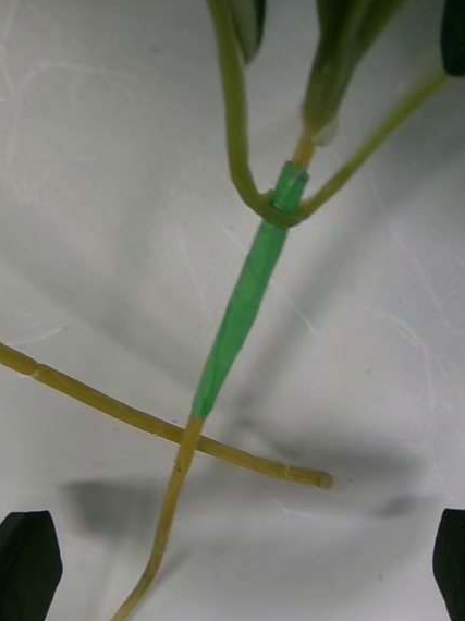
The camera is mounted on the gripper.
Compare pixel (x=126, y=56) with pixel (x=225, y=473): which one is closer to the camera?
That's pixel (x=126, y=56).
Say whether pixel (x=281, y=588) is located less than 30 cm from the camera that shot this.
yep
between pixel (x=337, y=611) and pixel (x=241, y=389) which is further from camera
It's pixel (x=337, y=611).
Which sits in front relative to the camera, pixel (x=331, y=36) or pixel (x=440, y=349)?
It looks like pixel (x=331, y=36) is nearer.
